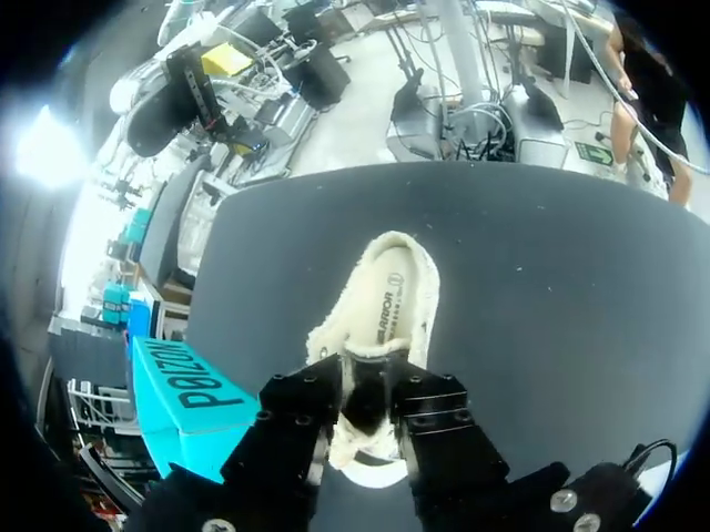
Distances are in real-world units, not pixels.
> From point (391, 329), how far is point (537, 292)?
0.152 m
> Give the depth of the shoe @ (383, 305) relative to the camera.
0.223 m
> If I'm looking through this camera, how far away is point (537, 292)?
0.182 m
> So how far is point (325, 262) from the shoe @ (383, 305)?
0.117 m
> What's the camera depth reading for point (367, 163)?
1.305 m
